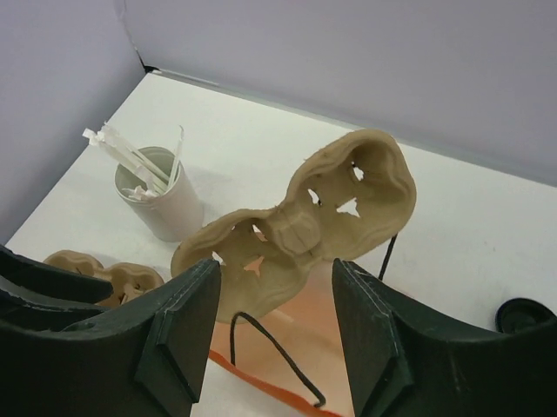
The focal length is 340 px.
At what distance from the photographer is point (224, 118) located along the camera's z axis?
77.1cm

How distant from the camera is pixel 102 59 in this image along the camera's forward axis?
760 mm

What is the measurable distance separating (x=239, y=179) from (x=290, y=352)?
0.34 m

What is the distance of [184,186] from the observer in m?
0.55

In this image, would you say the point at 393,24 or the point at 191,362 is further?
the point at 393,24

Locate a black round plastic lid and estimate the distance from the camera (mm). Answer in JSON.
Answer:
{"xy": [526, 314], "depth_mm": 513}

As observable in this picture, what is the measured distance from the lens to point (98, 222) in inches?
25.84

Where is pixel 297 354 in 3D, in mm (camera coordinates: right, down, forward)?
(32, 228, 528)

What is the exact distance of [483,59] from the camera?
53.4cm

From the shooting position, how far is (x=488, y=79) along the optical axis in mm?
557

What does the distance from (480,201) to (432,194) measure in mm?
89

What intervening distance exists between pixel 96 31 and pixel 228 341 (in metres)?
0.69

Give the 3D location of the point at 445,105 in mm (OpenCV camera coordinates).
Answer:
(313, -189, 632)

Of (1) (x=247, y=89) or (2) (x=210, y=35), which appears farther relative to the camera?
(1) (x=247, y=89)

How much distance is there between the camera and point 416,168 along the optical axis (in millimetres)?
683

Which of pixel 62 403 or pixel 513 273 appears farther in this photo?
pixel 513 273

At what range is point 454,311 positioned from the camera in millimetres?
546

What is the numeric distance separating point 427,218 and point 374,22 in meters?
0.35
